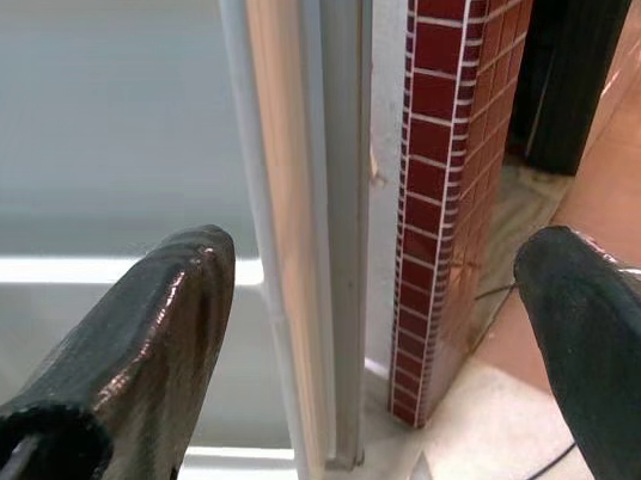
How far is the spot at (440,172) beyond the spot at (297,158) as seen from the camera in cm? Roughly 27.5 cm.
